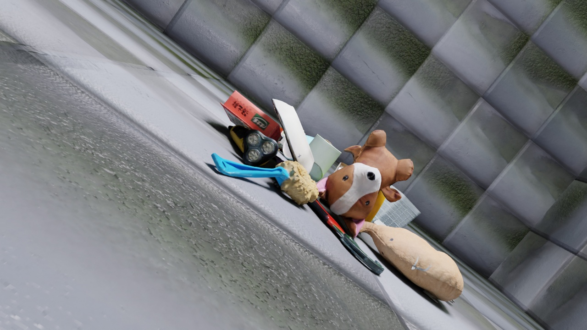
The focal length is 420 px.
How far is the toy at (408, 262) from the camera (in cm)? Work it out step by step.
Edges: (363, 224), (462, 290)
True size across the line of sight ≈ 22.0 cm
Size in pixels = √((462 − 363)² + (290 − 224)²) = 119 px
Distance from the camera = focal length × true size / size in pixels = 420 × 22.0 / 119 = 77.6 cm
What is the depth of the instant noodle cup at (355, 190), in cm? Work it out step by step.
Edges: (330, 208), (381, 177)
True size across the line of sight ≈ 13.0 cm
Size in pixels = √((381 − 330)² + (208 − 177)²) = 60 px
Distance from the camera = focal length × true size / size in pixels = 420 × 13.0 / 60 = 91.0 cm
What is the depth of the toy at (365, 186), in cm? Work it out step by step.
Edges: (338, 216), (406, 158)
True size across the line of sight ≈ 16.8 cm
Size in pixels = √((406 − 338)² + (216 − 158)²) = 89 px
Distance from the camera = focal length × true size / size in pixels = 420 × 16.8 / 89 = 79.3 cm
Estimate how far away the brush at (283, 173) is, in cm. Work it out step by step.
Edges: (212, 154), (318, 196)
True size across the line of sight ≈ 16.8 cm
Size in pixels = √((318 − 212)² + (196 − 154)²) = 114 px
Distance from the camera = focal length × true size / size in pixels = 420 × 16.8 / 114 = 61.9 cm
